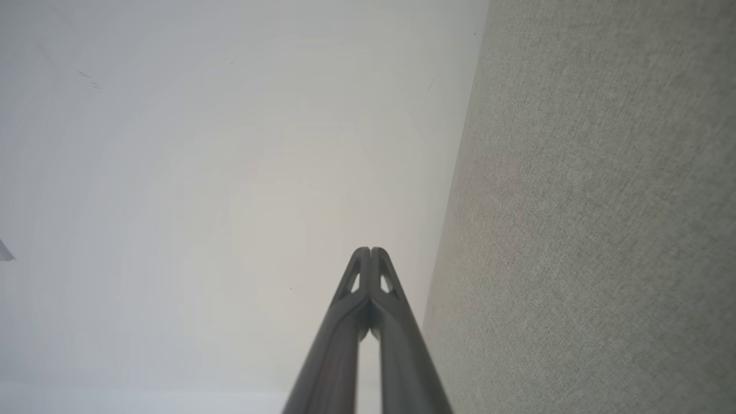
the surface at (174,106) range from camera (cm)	45
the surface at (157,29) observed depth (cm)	40
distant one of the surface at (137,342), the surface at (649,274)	surface at (137,342)
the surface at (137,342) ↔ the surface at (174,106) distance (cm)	55
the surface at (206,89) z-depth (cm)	44
